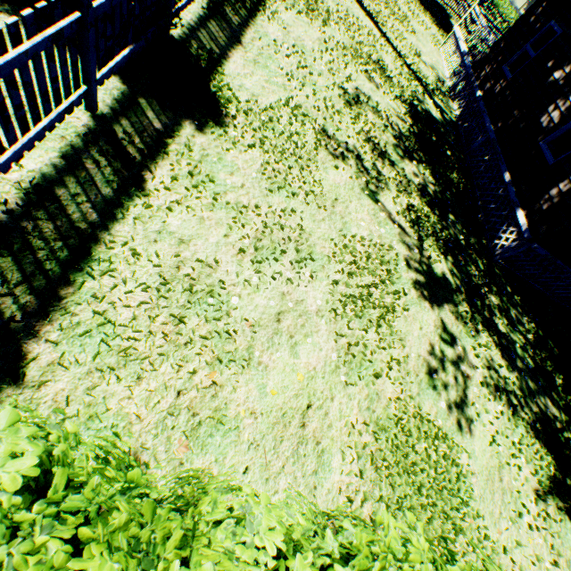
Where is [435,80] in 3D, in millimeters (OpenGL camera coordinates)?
(6849, 9329, -13008)

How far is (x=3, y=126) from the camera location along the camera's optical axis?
2705mm

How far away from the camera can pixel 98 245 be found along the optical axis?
3.26 metres

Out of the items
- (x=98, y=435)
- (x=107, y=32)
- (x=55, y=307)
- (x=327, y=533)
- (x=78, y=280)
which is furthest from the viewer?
(x=107, y=32)

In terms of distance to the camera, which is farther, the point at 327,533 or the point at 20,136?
the point at 20,136

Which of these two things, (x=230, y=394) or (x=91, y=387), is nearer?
(x=91, y=387)

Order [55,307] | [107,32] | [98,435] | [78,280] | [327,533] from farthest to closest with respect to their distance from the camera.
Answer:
[107,32], [78,280], [55,307], [98,435], [327,533]

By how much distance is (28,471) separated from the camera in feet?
2.92

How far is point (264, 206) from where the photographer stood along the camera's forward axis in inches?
189

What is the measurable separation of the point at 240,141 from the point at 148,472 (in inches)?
198

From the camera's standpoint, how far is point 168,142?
433cm

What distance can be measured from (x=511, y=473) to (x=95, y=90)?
887cm

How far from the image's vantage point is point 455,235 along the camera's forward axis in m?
7.74

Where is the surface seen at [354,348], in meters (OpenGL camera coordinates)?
(1.09, -0.99, -4.51)

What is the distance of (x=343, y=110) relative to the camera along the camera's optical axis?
754cm

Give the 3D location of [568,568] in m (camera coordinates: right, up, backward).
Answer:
(4.78, -4.78, -4.82)

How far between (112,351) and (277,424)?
80.2 inches

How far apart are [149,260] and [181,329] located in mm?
941

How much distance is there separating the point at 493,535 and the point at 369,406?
2.80 metres

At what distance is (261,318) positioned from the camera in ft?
12.9

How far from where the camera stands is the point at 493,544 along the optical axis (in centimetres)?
428

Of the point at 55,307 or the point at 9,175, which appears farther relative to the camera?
the point at 9,175

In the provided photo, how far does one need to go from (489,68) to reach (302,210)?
40.8ft
